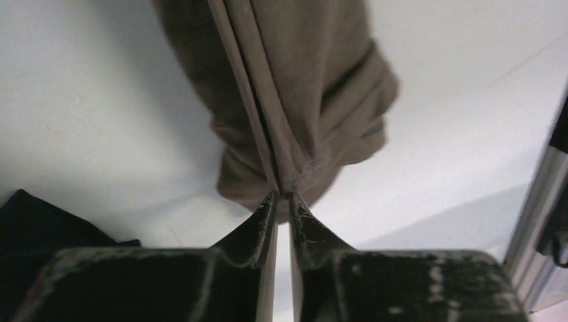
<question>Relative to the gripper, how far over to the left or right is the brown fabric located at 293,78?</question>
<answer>0.5 centimetres right</answer>
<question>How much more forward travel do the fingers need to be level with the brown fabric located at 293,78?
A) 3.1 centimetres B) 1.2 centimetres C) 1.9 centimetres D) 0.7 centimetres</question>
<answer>A) 3.1 centimetres</answer>
